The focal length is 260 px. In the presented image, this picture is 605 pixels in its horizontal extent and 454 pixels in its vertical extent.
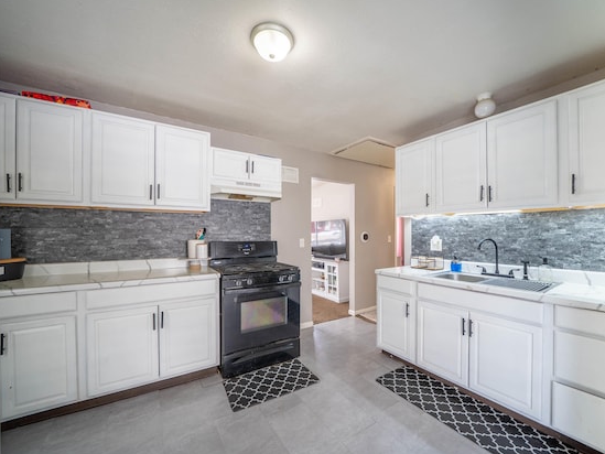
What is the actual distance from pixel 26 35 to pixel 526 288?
377 centimetres

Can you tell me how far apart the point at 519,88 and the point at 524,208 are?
105cm

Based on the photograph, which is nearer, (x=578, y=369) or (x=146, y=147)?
(x=578, y=369)

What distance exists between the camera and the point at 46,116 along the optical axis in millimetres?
2065

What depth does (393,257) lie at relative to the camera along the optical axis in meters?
4.71

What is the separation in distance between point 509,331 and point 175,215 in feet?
10.1

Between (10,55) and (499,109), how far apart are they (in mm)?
3953

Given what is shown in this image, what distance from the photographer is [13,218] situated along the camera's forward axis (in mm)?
2187

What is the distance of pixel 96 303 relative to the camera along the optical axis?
1.97m

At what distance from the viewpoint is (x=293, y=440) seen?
1634 mm

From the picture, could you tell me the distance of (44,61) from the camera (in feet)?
6.27

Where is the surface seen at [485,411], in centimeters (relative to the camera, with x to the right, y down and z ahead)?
(134, 135, 182)

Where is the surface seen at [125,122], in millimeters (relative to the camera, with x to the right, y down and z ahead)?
(-1539, -908, 2314)

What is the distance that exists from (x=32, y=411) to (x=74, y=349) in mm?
419

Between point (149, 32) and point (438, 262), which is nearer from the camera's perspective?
point (149, 32)

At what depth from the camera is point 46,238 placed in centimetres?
228

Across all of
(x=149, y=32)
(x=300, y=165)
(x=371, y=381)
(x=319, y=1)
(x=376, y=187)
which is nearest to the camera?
(x=319, y=1)

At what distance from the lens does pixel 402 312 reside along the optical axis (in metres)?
2.46

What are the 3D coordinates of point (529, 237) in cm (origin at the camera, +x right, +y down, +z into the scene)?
(198, 9, 215)

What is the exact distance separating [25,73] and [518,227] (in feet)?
13.8

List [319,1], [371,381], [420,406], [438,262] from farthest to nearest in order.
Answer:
[438,262] → [371,381] → [420,406] → [319,1]

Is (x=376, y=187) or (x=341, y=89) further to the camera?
(x=376, y=187)

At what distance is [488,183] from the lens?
2.15 metres
